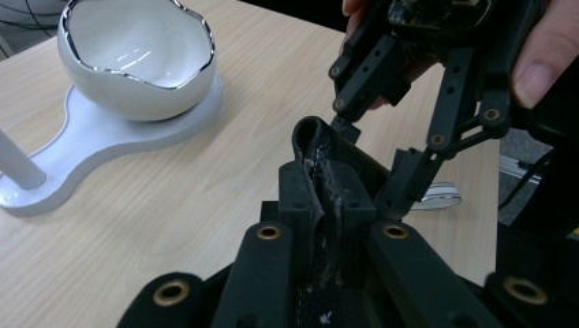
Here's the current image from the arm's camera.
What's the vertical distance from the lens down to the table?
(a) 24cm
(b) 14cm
a
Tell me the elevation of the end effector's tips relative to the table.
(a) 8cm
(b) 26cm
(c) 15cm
c
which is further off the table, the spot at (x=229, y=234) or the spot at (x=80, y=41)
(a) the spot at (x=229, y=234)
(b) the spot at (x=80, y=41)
b
